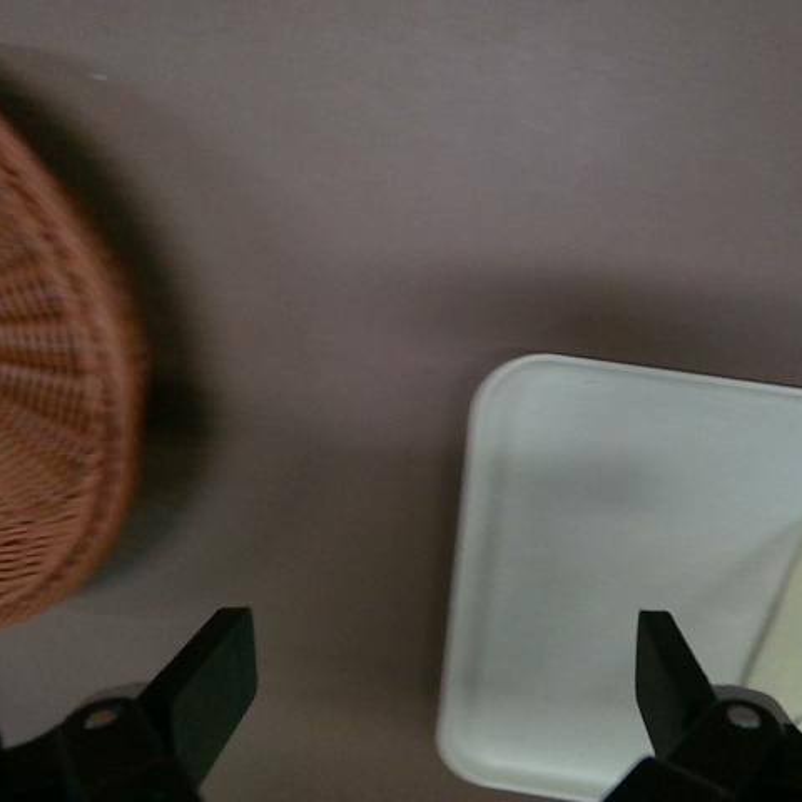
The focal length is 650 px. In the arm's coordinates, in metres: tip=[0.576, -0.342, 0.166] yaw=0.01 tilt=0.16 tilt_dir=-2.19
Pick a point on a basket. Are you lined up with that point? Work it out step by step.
Basket: at (50, 341)
Going straight down, the gripper lands at: (504, 419)
Offset right in the picture ≈ -0.219 m
Offset up in the picture ≈ 0.041 m
Picture right, in the arm's axes = (cos(yaw), sin(yaw)) = (cos(0.01), sin(0.01)) = (1.000, 0.010)
Picture up, in the arm's axes = (-sin(yaw), cos(yaw)) = (-0.010, 1.000)
Move = offset right * picture right + offset up * picture up = -0.219 * (1.000, 0.010) + 0.041 * (-0.010, 1.000) = (-0.219, 0.039) m
Target = tip + move = (0.576, -0.342) + (-0.219, 0.039) = (0.357, -0.303) m
Length of the move = sqrt((-0.219)^2 + 0.039^2) = 0.222 m
Lined up (within 0.02 m)? 0.222 >= 0.02, so no
